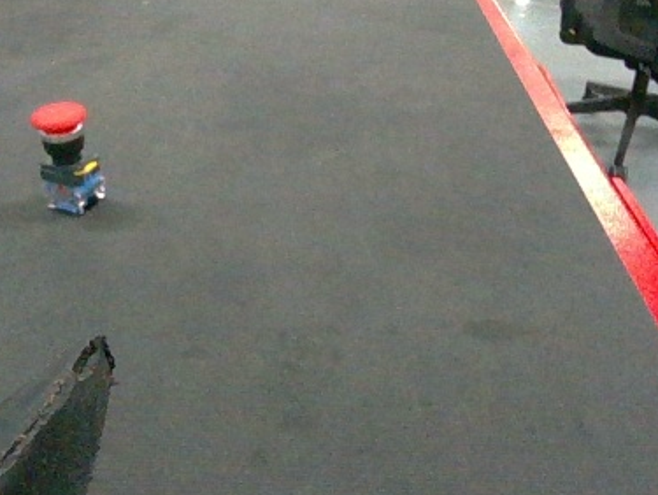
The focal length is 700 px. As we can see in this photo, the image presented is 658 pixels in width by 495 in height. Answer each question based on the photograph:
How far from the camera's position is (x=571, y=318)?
1.460 feet

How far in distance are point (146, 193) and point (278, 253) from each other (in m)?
0.13

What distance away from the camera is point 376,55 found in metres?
0.84

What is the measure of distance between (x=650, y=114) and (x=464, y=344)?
90.71 inches

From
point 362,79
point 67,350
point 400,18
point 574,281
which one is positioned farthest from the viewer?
point 400,18

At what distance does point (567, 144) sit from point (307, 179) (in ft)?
0.83

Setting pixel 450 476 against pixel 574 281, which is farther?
pixel 574 281

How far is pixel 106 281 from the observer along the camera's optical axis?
0.47 metres

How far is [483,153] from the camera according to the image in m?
0.64

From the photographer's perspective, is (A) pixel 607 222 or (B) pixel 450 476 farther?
(A) pixel 607 222

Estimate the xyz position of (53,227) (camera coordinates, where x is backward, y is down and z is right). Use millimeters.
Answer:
(-516, -15, -203)

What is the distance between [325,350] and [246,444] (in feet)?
0.26

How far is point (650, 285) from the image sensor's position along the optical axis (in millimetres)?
475

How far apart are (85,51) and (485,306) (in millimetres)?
620

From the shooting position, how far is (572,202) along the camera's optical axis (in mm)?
565

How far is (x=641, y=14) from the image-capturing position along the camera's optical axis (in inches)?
80.34

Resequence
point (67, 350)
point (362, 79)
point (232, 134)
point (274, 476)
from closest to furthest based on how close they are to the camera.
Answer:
point (274, 476), point (67, 350), point (232, 134), point (362, 79)

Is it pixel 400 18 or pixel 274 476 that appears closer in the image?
pixel 274 476

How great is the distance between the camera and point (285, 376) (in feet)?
1.31

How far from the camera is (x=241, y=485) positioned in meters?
0.34

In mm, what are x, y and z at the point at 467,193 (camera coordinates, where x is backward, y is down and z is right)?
(-573, -44, 112)

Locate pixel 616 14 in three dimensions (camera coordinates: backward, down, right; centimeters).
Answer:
(-206.7, -69.6, 85.8)

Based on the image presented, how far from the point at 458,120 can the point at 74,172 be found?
0.37 metres
